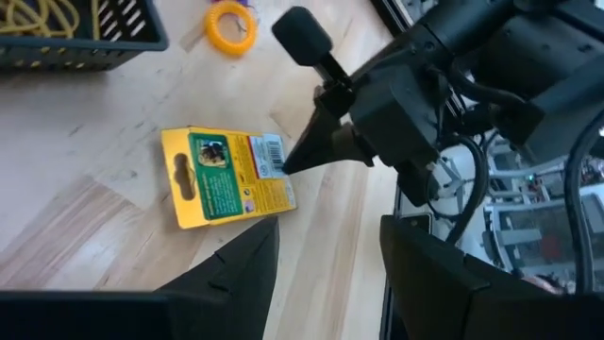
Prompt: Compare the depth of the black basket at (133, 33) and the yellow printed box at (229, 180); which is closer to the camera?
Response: the black basket

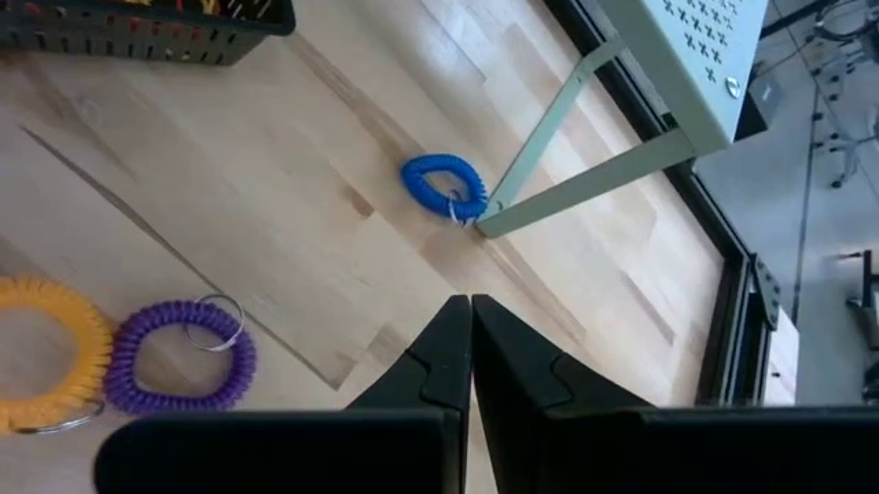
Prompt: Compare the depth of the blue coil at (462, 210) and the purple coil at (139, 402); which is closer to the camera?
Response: the purple coil

